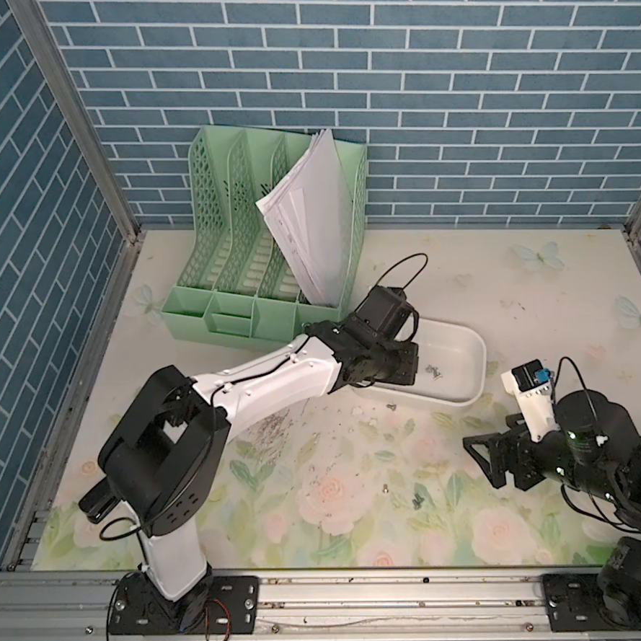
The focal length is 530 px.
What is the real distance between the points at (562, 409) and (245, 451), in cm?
54.5
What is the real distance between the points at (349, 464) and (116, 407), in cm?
43.2
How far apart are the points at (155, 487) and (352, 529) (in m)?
0.44
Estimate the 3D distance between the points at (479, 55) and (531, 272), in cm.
47.0
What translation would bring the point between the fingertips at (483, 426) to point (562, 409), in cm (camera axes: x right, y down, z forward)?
4.8, -6.7, -16.9
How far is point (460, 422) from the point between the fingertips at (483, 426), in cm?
19.8
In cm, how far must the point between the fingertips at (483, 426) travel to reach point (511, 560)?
22.5
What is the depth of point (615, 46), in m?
0.94
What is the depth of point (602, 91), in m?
1.01
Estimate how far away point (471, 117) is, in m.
1.05
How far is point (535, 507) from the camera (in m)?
0.84
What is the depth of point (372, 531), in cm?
81.9
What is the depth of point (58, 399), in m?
0.99
